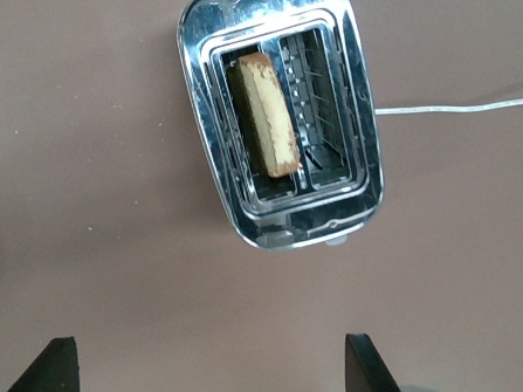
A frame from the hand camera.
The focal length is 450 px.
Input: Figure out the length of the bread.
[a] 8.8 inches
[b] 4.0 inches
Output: b
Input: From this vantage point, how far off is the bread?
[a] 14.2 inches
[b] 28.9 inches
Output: a
